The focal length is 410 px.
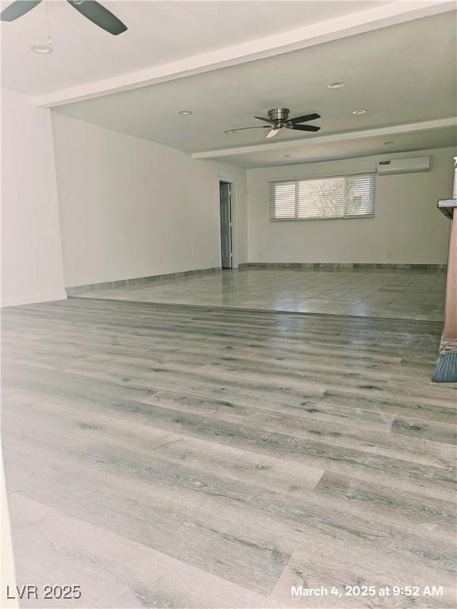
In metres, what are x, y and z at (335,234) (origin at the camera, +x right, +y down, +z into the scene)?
(2.64, -1.74, 10.10)

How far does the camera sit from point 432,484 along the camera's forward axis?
135cm

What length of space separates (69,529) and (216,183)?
9.21 m

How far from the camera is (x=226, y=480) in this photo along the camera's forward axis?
4.59 ft

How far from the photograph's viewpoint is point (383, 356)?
2756 millimetres

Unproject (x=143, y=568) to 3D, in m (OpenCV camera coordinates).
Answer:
(-0.22, 0.67, 1.03)

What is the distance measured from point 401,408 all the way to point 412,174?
857 centimetres

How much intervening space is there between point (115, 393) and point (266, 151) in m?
7.28

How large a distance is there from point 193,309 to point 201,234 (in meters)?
4.84

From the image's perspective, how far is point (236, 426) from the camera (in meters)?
1.79

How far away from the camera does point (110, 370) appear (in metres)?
2.60

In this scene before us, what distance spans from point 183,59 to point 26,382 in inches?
132

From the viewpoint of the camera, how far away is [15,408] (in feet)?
6.72

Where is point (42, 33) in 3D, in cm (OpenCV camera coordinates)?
(-155, -226, 340)

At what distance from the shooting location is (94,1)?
246 centimetres

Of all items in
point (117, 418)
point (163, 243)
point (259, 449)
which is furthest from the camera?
point (163, 243)

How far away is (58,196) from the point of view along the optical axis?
231 inches

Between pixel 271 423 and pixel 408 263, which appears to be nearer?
pixel 271 423

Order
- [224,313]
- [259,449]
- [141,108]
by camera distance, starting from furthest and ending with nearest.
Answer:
[141,108] > [224,313] > [259,449]

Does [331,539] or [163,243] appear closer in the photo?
[331,539]

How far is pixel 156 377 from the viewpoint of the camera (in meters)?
2.44

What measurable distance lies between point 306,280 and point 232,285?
4.86 ft

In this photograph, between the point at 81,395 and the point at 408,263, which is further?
the point at 408,263
